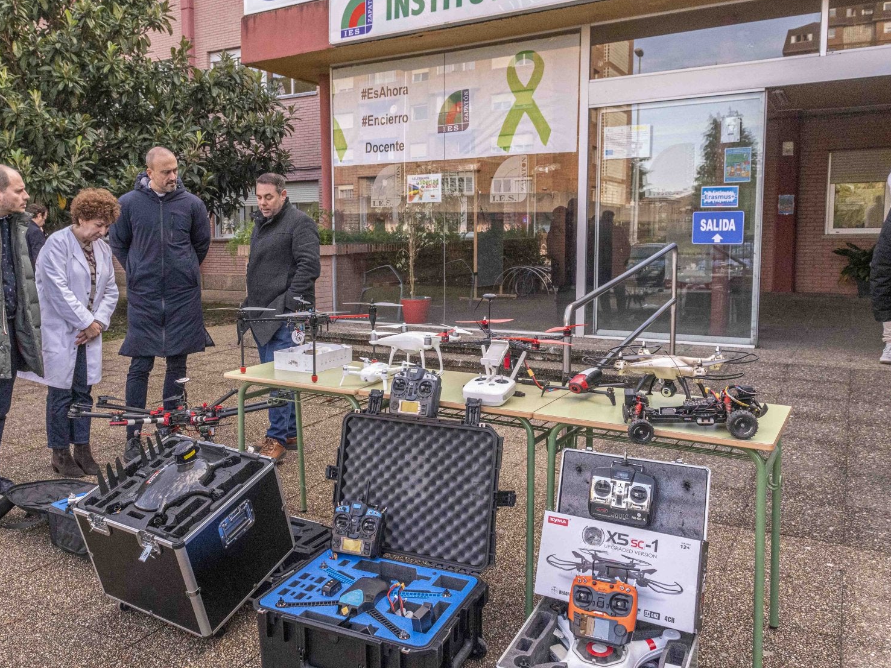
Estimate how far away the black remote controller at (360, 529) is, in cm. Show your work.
Opposite edges: (357, 501), (357, 555)
Actual size ≈ 21.6 cm
Apparent size = 555 - 501 = 54 px
Focal length ≈ 720 px
Distance = focal length · actual size / apparent size = 720 · 21.6 / 54 = 288.0 cm
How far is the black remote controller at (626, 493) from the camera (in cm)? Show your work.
Opposite edges: (589, 493), (654, 493)
Actual size ≈ 22.8 cm
Apparent size = 654 - 589 = 65 px
Distance = focal length · actual size / apparent size = 720 · 22.8 / 65 = 252.6 cm
